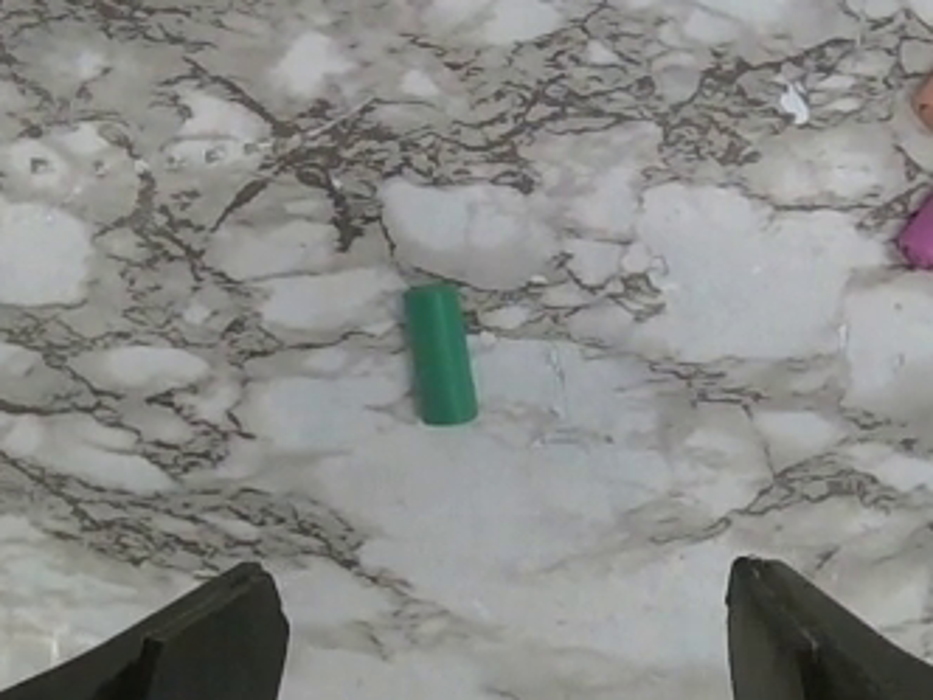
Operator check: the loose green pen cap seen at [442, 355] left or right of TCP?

Easy: left.

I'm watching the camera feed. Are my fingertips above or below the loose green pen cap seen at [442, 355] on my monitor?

The fingertips appear below the loose green pen cap seen at [442, 355] in the 2D image.

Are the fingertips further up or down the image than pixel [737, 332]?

The fingertips are further down in the image.

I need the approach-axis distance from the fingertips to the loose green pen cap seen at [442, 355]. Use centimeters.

Close to 8.8 cm.

